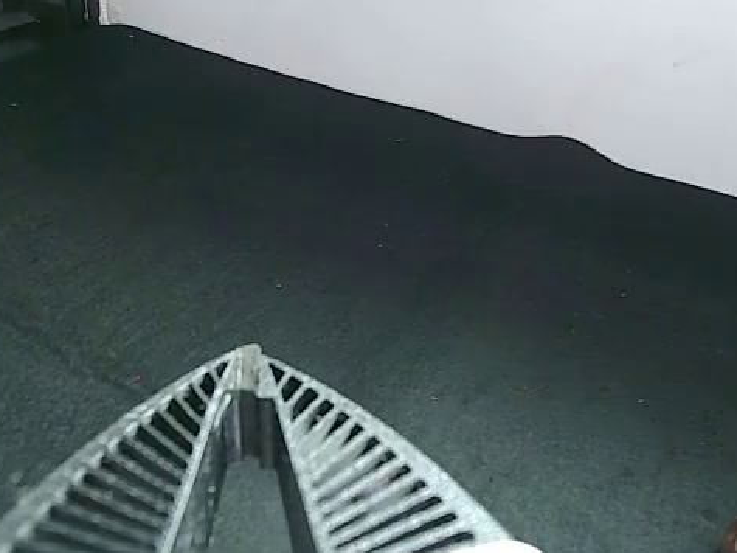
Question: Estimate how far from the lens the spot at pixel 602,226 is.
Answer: 0.384 m.

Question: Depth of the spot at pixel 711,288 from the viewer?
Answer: 0.352 m.

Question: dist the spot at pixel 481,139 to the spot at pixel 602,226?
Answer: 0.103 m.

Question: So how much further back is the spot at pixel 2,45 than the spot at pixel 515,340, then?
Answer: 0.182 m.

